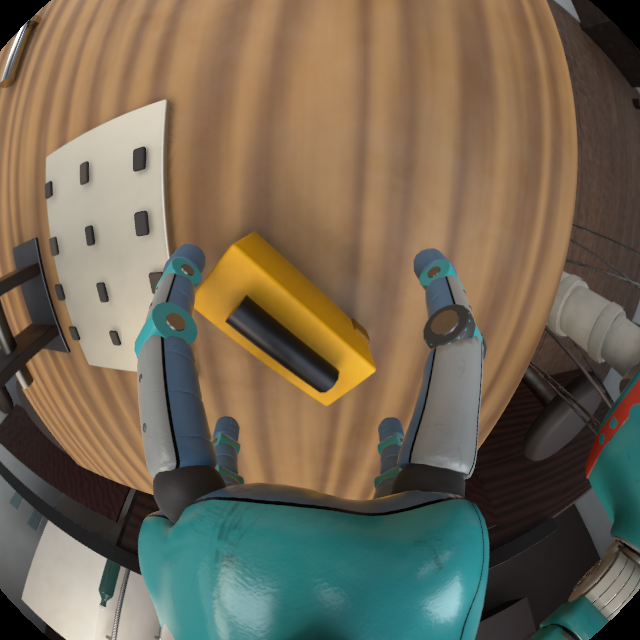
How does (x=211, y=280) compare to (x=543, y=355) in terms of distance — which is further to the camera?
(x=543, y=355)

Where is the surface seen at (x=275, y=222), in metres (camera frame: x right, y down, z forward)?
(-0.027, -0.058, 0.141)

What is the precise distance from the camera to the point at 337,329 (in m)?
0.13

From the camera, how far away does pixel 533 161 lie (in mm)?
116

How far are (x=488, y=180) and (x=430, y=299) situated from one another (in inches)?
5.13

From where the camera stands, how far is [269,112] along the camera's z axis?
109mm

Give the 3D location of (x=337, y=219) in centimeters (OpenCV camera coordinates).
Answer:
(1.0, -6.0, 14.2)

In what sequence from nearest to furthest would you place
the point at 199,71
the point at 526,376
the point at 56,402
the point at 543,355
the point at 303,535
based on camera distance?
the point at 303,535, the point at 199,71, the point at 56,402, the point at 526,376, the point at 543,355

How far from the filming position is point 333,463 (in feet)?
0.84

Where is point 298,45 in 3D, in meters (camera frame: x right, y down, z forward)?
(-0.013, -0.166, 0.086)

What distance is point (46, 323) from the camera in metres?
0.16

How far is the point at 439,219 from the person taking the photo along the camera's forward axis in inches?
5.57

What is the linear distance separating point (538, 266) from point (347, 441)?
24.7 cm

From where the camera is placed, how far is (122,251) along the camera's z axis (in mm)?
135

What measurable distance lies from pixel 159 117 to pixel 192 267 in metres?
0.12

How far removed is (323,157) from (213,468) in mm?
150

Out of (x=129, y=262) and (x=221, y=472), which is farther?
(x=129, y=262)

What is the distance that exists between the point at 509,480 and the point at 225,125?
140.5 centimetres

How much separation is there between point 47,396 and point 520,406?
6.472ft

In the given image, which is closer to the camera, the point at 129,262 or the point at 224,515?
the point at 224,515

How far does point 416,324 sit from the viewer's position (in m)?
0.18

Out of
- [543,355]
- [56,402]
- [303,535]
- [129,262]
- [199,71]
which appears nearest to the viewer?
[303,535]

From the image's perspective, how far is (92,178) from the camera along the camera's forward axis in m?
0.11
